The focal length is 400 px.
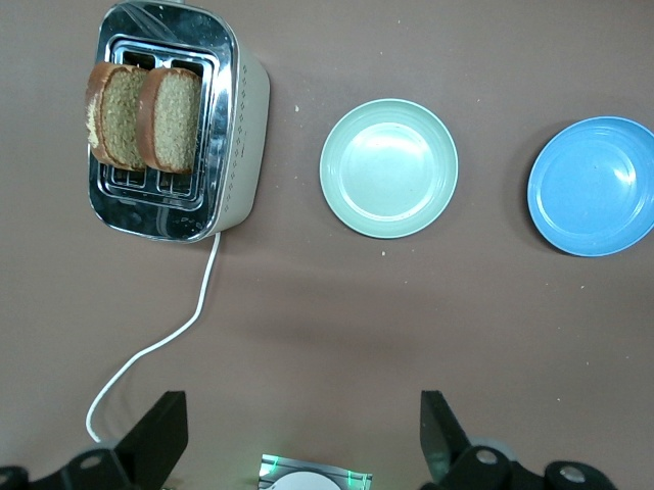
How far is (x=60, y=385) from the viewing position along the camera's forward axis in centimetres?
68.7

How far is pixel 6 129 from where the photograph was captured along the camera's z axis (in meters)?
0.613

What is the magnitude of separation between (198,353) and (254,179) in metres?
0.312

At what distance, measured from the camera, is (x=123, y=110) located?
1.326 ft

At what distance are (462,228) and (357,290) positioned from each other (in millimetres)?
187

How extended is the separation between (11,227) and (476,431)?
83.9 centimetres

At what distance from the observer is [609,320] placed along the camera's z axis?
61.2cm

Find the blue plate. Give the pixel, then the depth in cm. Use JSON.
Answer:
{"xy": [593, 185], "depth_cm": 57.0}

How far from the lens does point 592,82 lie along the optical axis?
553mm

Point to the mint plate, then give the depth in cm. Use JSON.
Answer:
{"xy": [388, 169], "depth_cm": 58.5}

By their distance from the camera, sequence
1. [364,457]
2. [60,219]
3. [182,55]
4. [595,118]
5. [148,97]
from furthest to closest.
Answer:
1. [364,457]
2. [60,219]
3. [595,118]
4. [182,55]
5. [148,97]

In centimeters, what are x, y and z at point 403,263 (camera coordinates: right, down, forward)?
(11.3, 2.3, 61.6)

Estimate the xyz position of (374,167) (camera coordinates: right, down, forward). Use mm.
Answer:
(65, -120, 585)

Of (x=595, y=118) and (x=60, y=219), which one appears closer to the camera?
(x=595, y=118)

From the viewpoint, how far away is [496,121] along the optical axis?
571 millimetres

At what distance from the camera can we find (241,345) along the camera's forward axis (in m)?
0.655

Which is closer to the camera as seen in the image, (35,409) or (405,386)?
(405,386)

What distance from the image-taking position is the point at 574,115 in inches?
22.13

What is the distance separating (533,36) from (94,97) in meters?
0.559

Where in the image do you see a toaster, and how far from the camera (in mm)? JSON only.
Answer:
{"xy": [240, 133], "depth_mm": 459}
